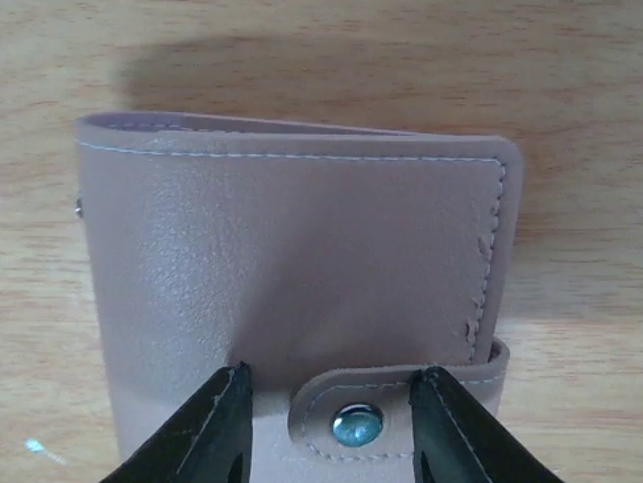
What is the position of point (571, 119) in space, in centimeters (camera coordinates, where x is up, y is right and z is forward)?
(2.2, 4.5, 9.2)

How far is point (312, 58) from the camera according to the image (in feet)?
0.305

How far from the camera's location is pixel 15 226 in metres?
0.115

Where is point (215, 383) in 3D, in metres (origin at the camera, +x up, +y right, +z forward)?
(-0.022, -0.017, 0.084)

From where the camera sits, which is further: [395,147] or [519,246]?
[519,246]

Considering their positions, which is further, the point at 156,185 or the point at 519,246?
the point at 519,246

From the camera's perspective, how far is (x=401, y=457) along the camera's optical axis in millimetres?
100

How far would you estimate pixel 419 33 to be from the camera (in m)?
0.089

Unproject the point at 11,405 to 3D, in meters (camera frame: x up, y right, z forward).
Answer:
(-0.043, -0.081, 0.137)

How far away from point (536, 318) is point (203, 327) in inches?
2.70

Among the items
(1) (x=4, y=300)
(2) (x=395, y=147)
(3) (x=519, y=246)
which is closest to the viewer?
(2) (x=395, y=147)

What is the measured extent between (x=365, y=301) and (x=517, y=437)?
6.3cm

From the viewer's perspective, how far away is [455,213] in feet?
0.273

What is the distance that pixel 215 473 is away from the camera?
2.90 inches

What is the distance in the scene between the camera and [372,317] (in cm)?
8.9

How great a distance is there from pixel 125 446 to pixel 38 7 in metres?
0.089

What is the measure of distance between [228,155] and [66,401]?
9.2cm

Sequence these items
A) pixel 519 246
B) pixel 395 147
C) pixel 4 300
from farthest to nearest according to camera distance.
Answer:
pixel 4 300 → pixel 519 246 → pixel 395 147

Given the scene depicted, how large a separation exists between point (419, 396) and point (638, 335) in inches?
2.15

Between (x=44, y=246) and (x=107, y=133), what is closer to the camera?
(x=107, y=133)

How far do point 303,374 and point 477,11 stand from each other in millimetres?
70

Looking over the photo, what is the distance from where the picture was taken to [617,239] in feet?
0.330

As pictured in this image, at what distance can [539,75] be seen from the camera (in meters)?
0.090
